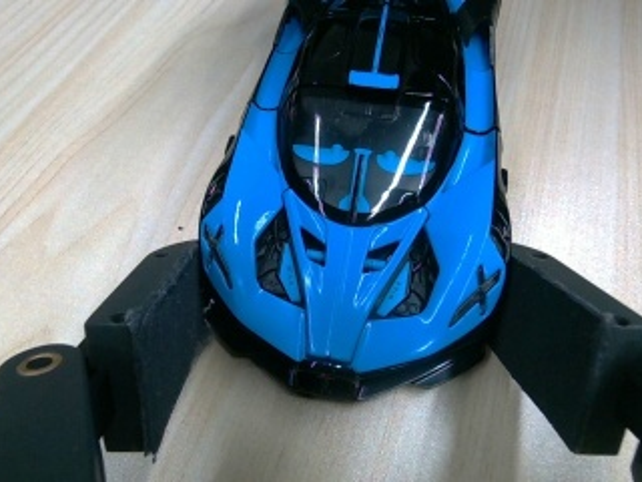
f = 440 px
Of the surface at (x=299, y=288) and the surface at (x=263, y=25), which one is farther from the camera? surface at (x=263, y=25)
Of the surface at (x=630, y=225) and the car at pixel (x=362, y=201), which one is farther from the camera? surface at (x=630, y=225)
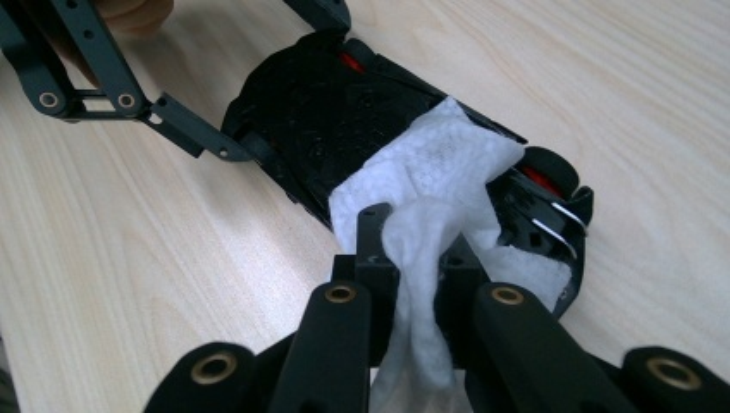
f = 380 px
Of the surface at (x=40, y=30) and the white wet wipe at pixel (x=431, y=172), which one is farther from the camera? surface at (x=40, y=30)
Of the surface at (x=250, y=150) and the surface at (x=371, y=141), which one is farther from the camera? surface at (x=250, y=150)
